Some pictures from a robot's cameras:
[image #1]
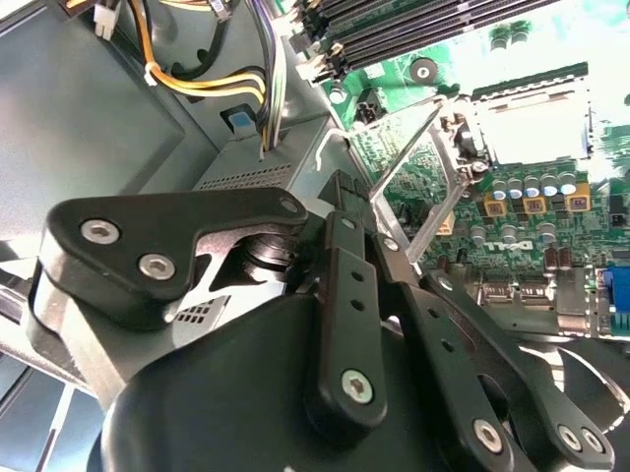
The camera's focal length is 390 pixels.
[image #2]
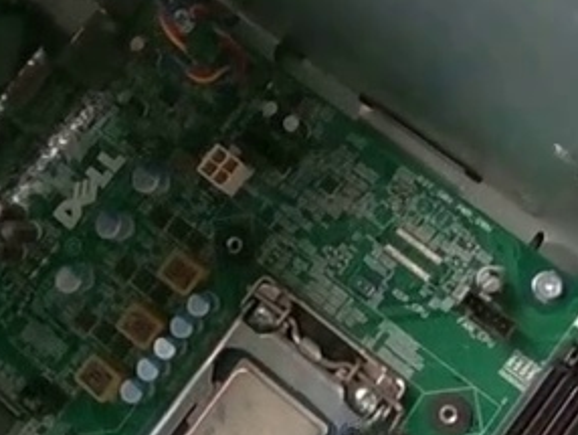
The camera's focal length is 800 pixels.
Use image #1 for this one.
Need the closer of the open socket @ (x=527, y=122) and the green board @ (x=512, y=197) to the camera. the open socket
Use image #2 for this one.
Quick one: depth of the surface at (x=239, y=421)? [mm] 221 mm
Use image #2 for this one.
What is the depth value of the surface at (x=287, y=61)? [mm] 243 mm
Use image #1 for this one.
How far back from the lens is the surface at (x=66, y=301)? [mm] 73 mm
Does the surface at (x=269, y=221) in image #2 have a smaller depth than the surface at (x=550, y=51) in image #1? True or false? false
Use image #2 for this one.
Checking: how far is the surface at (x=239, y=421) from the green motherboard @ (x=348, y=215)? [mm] 64 mm
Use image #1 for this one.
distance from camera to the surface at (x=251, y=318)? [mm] 78 mm
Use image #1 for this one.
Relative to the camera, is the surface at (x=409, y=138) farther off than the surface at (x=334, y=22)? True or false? true
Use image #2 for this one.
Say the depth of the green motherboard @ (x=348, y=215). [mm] 229 mm
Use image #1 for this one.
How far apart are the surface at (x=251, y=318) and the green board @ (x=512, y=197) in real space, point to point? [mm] 165 mm
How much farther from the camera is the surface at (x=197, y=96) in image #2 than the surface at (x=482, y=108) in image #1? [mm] 73 mm
